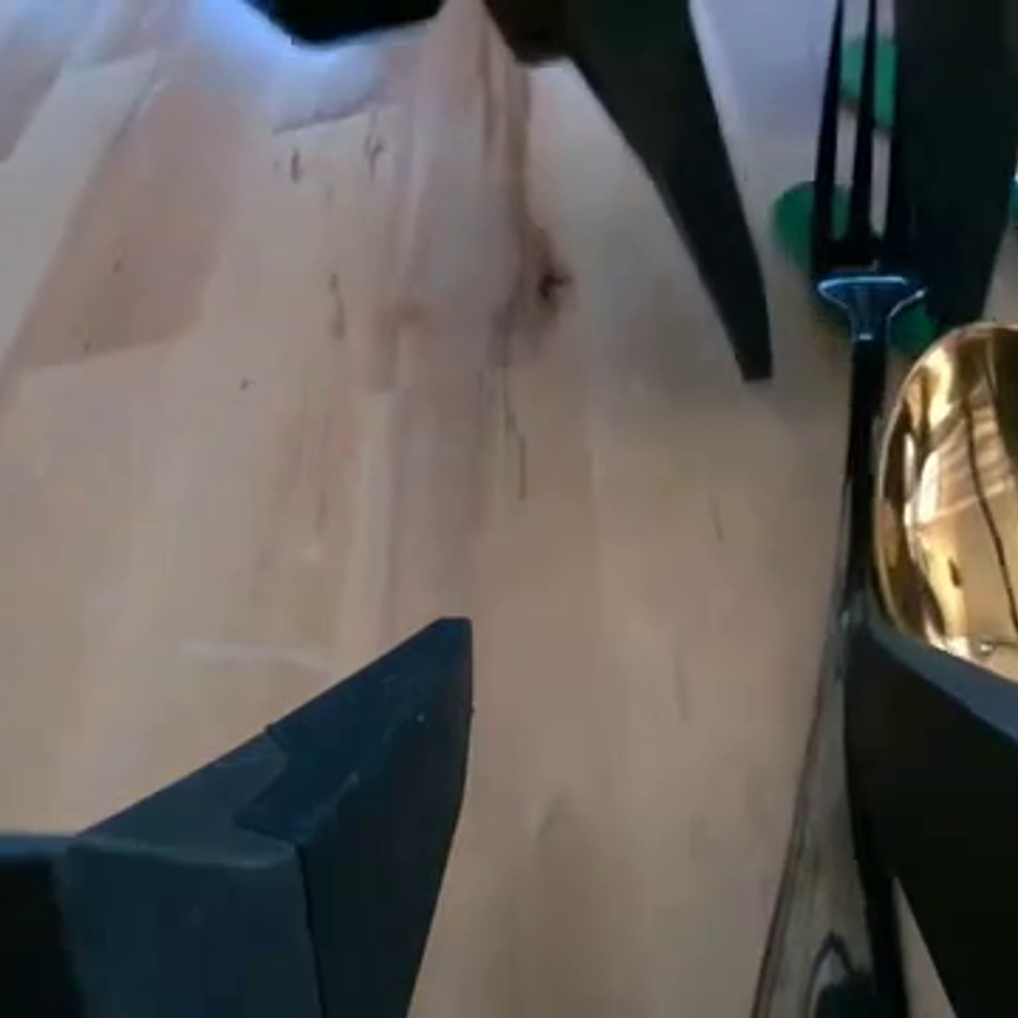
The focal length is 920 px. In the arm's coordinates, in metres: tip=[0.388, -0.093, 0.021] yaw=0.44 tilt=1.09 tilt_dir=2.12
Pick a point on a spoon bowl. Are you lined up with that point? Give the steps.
Spoon bowl: pixel (1016, 538)
Going straight down, the gripper lands at: (677, 755)
Gap right in the image ≈ 0.046 m
Gap up in the image ≈ 0.016 m
Image right, in the arm's axes = (cos(yaw), sin(yaw)) = (cos(0.44), sin(0.44)) = (0.905, 0.426)
Image up, in the arm's axes = (-sin(yaw), cos(yaw)) = (-0.426, 0.905)
Move = gap right × image right + gap up × image up = 0.046 × (0.905, 0.426) + 0.016 × (-0.426, 0.905) = (0.035, 0.034) m
Goal = tip + move = (0.388, -0.093) + (0.035, 0.034) = (0.423, -0.059) m
Distance to move = √(0.035² + 0.034²) = 0.049 m
Lined up (within 0.02 m)? 0.049 ≥ 0.02, so no
